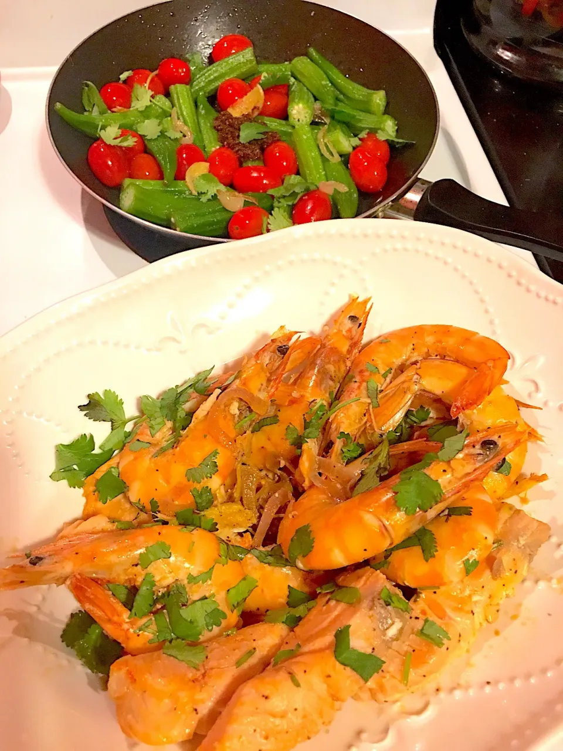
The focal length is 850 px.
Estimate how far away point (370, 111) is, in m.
0.598
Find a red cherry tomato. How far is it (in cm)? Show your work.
Position in the image: (255, 179)
Endpoints: (233, 179), (280, 179)
Apparent size = 280 − 233 = 47 px
True size ≈ 3.1 cm
Depth = focal length × true size ÷ apparent size = 850 × 3.1 ÷ 47 = 56.1 cm
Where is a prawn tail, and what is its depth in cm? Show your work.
Position in the image: (475, 389)
Endpoints: (452, 417), (494, 368)
Apparent size = √((494 − 452)² + (417 − 368)²) = 65 px
True size ≈ 3.1 cm
Depth = focal length × true size ÷ apparent size = 850 × 3.1 ÷ 65 = 40.5 cm
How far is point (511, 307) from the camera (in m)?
0.455
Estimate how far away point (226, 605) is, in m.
0.387
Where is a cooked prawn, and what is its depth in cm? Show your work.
Position in the image: (381, 509)
Endpoints: (287, 554), (525, 439)
Apparent size = √((525 − 287)² + (554 − 439)²) = 264 px
True size ≈ 11.9 cm
Depth = focal length × true size ÷ apparent size = 850 × 11.9 ÷ 264 = 38.3 cm
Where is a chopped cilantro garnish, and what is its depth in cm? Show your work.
Position in the image: (91, 643)
Endpoints: (69, 618), (110, 665)
Apparent size = √((110 − 69)² + (665 − 618)²) = 62 px
True size ≈ 2.8 cm
Depth = focal length × true size ÷ apparent size = 850 × 2.8 ÷ 62 = 38.4 cm
